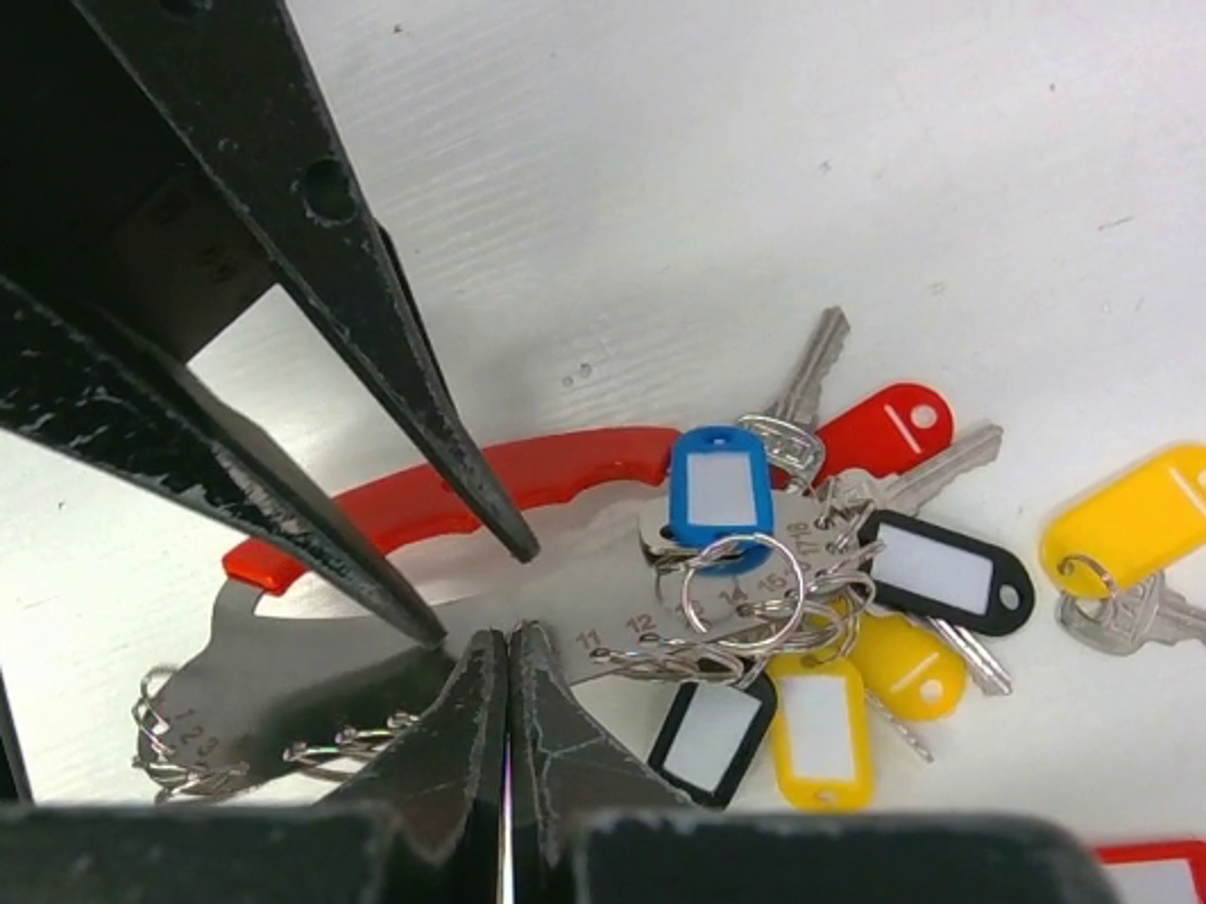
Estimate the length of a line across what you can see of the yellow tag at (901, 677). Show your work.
Actual size ≈ 2.1 cm
Edge pixels: (887, 707), (925, 630)
Size in the image = √((925 - 887)² + (707 - 630)²) = 86 px
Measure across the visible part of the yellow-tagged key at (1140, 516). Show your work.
Actual size ≈ 2.2 cm
Edge pixels: (1117, 478), (1169, 563)
Size in the image = √((1169 - 1117)² + (563 - 478)²) = 100 px
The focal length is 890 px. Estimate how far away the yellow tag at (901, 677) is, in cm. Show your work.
Distance from the camera = focal length × actual size / size in the image = 890 × 2.1 / 86 = 21.7 cm
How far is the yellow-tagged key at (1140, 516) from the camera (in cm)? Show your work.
Distance from the camera = focal length × actual size / size in the image = 890 × 2.2 / 100 = 19.6 cm
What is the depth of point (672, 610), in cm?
17.2
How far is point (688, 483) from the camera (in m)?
0.193
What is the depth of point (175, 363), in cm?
13.8
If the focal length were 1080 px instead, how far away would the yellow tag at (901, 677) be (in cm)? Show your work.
Distance from the camera = focal length × actual size / size in the image = 1080 × 2.1 / 86 = 26.4 cm
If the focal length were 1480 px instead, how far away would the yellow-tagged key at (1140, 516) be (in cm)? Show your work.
Distance from the camera = focal length × actual size / size in the image = 1480 × 2.2 / 100 = 32.6 cm
